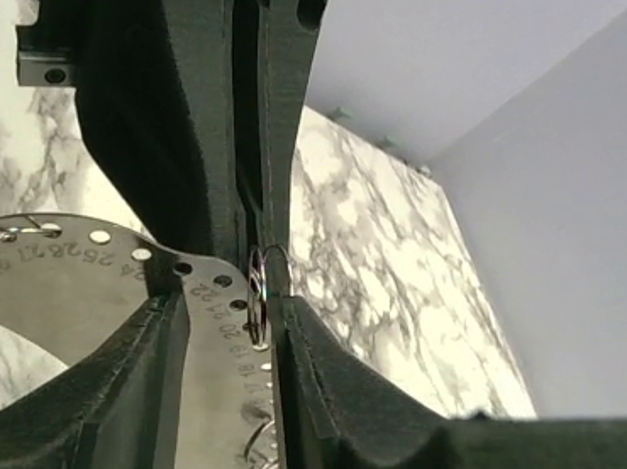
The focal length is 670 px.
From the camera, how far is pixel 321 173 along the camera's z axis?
756 millimetres

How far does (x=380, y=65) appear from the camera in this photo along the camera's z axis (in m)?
0.885

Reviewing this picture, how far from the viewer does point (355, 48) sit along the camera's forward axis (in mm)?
853

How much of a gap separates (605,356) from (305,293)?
0.388 meters

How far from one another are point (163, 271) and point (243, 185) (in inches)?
1.14

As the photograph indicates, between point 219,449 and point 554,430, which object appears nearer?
point 554,430

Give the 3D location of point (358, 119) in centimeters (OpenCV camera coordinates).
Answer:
(6.2, -16.4, 95.3)

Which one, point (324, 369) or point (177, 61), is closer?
point (324, 369)

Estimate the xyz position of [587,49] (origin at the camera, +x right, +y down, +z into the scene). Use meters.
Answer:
(0.364, -0.247, 0.916)

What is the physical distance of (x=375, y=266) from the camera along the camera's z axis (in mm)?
723

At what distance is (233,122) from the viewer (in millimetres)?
164

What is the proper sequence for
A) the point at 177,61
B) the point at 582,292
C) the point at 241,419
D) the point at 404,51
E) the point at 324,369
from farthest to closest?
the point at 404,51, the point at 582,292, the point at 241,419, the point at 177,61, the point at 324,369

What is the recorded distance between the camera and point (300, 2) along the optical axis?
15.9 centimetres

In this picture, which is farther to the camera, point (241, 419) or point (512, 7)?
point (512, 7)

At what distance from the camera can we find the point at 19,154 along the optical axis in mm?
450

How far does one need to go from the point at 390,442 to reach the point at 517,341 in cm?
83.9

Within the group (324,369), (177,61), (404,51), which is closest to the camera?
(324,369)

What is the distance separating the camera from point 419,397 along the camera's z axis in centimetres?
64.3

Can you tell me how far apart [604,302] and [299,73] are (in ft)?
2.394

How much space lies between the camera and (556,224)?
873 mm

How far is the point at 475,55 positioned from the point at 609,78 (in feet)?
0.555

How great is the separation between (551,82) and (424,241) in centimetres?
30.3

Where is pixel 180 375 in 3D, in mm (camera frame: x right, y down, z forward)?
(-28, 29, 137)
